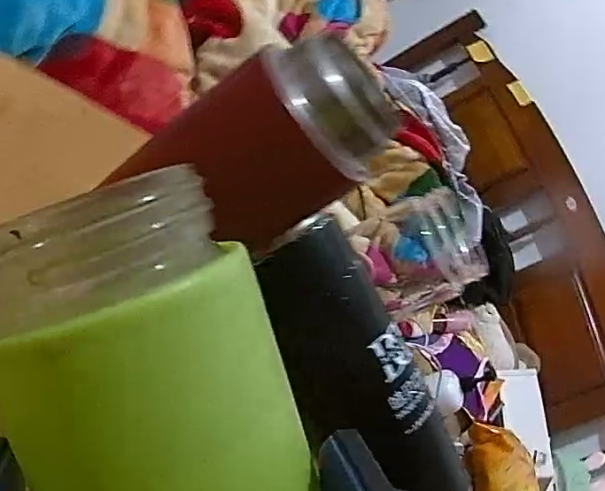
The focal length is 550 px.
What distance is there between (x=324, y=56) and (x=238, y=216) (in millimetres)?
62

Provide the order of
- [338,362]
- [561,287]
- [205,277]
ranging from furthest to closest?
[561,287]
[338,362]
[205,277]

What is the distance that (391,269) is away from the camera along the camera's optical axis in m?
0.333

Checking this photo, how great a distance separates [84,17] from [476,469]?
2.781ft

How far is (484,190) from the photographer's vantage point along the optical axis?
4.786 feet

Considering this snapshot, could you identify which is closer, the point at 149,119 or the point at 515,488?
the point at 149,119

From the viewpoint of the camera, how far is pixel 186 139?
0.184 m

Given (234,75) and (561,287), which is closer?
(234,75)

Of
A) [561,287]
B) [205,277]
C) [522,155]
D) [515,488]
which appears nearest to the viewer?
[205,277]

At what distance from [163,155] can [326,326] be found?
0.424ft

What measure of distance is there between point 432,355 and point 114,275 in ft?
3.074

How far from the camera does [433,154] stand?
87.1 centimetres

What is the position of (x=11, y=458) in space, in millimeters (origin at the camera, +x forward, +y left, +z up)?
(88, 55, -41)

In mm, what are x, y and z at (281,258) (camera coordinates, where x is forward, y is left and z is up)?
(271, 11, -7)

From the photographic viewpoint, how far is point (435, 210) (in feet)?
1.065

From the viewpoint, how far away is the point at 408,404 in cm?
28.1

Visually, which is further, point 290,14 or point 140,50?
point 290,14

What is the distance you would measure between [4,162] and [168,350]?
6.25 inches

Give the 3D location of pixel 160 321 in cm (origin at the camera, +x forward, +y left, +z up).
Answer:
(8.2, 2.2, -1.2)

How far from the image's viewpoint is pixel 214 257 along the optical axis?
0.097 metres

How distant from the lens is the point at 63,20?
383mm

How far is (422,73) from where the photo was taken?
1.706 meters

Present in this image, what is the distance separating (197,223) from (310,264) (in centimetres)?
17.8
